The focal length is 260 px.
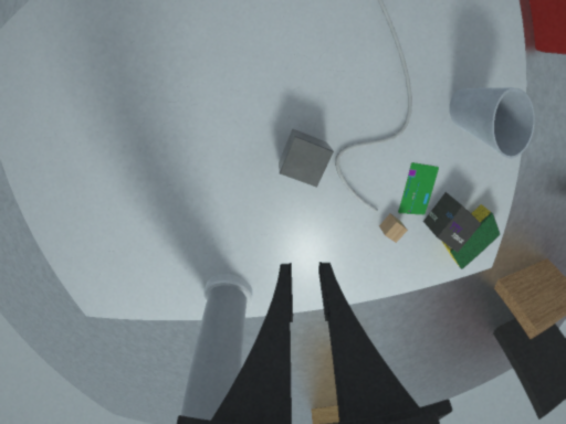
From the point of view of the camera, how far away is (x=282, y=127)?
1.059 feet

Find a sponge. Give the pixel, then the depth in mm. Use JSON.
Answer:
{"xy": [478, 239], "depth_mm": 372}

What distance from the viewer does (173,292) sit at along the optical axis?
0.46 metres

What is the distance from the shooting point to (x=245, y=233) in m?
0.40

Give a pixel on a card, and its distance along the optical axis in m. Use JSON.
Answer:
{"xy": [418, 189], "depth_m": 0.366}

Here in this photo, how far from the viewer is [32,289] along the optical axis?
1.53 metres

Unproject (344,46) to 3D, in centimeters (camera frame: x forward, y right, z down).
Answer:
(27.2, 7.7, -20.7)

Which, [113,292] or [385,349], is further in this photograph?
[385,349]

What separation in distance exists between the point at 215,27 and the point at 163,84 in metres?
0.10

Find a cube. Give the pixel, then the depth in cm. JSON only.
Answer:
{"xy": [392, 228], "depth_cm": 36.6}

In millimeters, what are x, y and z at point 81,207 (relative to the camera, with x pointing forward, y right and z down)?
(369, -364, -9)

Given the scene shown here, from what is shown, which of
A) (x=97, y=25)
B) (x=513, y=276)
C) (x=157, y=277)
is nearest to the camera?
(x=97, y=25)

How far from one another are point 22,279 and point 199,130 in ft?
8.84

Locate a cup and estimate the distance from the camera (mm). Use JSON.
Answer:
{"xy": [507, 119], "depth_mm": 247}

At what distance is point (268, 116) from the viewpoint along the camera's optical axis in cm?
31.5

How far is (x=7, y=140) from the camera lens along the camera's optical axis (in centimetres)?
29.2

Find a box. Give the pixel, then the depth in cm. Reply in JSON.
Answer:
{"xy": [451, 222], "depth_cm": 33.7}

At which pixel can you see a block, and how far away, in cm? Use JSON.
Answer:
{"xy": [304, 158], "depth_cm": 29.3}

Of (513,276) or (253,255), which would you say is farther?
(513,276)

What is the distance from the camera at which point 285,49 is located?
10.80 inches

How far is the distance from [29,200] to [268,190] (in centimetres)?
51.1

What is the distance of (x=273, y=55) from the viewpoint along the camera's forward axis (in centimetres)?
27.8

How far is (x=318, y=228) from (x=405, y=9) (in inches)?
13.70
